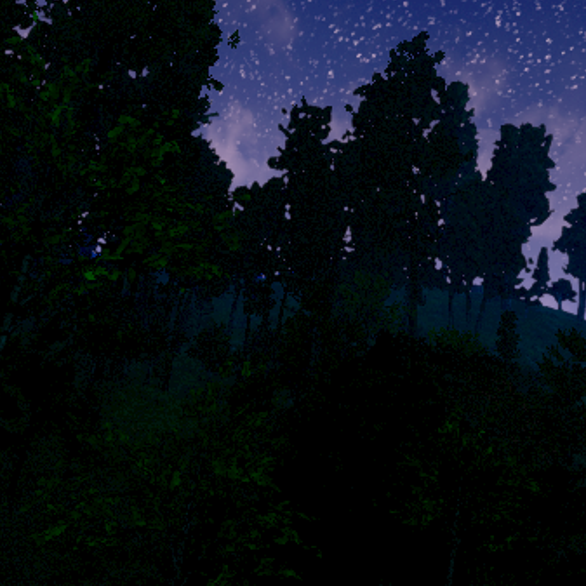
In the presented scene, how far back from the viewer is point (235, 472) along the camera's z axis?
26.9 feet

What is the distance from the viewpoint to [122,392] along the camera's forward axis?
149 ft

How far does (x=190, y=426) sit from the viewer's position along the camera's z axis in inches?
1635

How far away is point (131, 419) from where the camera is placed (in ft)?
130

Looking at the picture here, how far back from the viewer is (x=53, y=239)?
11.0 metres

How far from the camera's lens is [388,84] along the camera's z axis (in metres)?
71.4

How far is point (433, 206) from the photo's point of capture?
248 ft

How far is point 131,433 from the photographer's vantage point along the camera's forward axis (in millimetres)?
35362

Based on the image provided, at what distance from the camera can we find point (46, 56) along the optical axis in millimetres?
64483
